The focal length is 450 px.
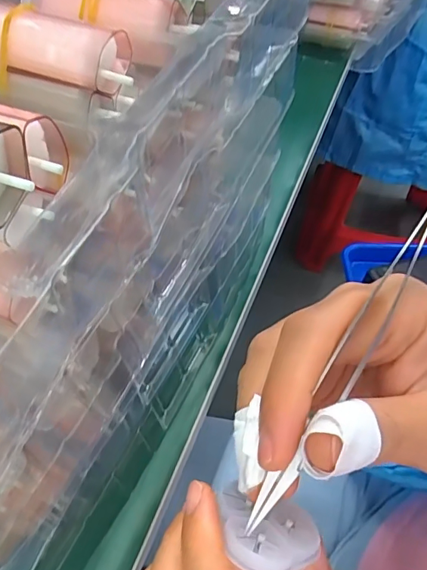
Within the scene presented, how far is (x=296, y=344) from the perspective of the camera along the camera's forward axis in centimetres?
13.9

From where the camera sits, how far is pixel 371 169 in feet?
3.533

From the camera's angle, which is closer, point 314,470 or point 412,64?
point 314,470

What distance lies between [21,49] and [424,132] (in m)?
0.970

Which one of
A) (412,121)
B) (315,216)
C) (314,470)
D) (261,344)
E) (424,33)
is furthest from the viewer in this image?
(315,216)

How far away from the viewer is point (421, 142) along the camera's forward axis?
0.993 meters

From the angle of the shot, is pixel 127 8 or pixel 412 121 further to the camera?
pixel 412 121

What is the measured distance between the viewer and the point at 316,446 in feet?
0.399

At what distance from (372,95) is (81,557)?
969 millimetres

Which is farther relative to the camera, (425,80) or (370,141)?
(370,141)

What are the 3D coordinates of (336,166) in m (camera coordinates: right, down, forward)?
(0.272, -0.258, 1.115)

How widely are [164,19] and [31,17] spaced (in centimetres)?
4.7

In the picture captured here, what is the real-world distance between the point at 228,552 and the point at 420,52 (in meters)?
0.961

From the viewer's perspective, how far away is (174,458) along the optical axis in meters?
0.237

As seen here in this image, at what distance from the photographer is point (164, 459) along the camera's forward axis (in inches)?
9.23

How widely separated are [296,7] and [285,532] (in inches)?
9.07

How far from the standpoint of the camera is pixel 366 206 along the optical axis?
1.507 m

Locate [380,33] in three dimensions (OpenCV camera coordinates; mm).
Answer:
(166, -249, 524)

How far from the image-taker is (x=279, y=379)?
0.136m

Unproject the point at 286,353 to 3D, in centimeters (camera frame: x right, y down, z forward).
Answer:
(2.2, 2.2, 13.9)

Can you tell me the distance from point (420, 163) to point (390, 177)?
6.5 centimetres

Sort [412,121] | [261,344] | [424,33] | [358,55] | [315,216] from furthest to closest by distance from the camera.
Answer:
[315,216], [412,121], [424,33], [358,55], [261,344]

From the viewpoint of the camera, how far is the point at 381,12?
55.4cm
